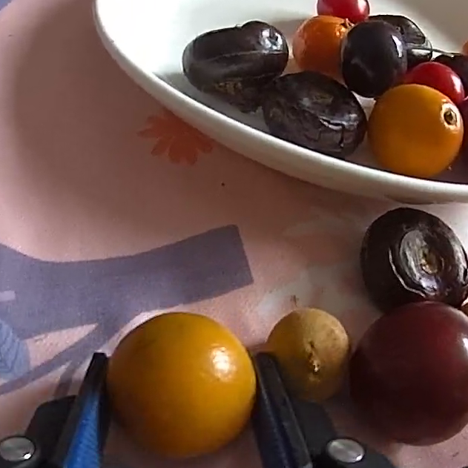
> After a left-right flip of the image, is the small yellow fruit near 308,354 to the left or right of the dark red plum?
Right
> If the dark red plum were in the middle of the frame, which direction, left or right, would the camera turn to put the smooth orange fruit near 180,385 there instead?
Left
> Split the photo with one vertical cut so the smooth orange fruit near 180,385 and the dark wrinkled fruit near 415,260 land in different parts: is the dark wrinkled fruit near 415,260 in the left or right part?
Right
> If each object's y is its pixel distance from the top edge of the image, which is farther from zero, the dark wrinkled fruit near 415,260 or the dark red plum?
The dark red plum
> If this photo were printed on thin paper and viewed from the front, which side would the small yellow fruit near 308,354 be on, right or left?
Right
